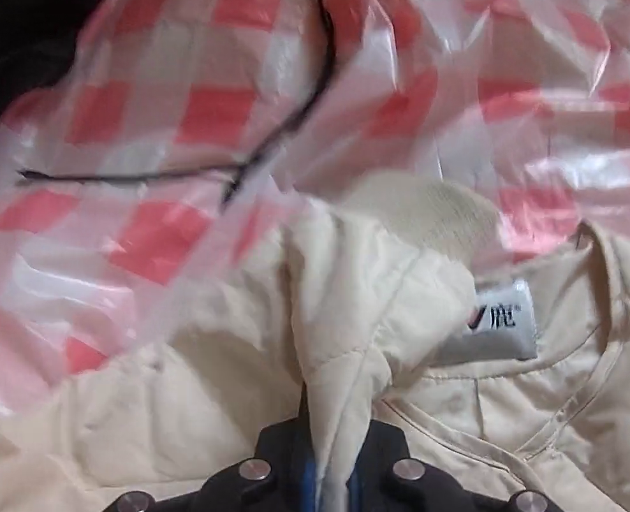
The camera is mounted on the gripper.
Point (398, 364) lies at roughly 4.0 in from the camera.
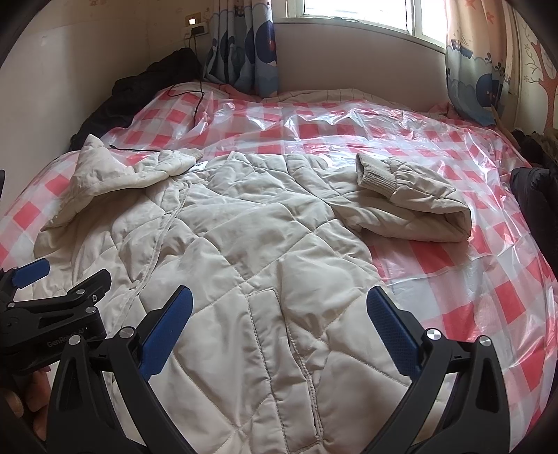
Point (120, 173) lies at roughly 10.2 in from the camera.
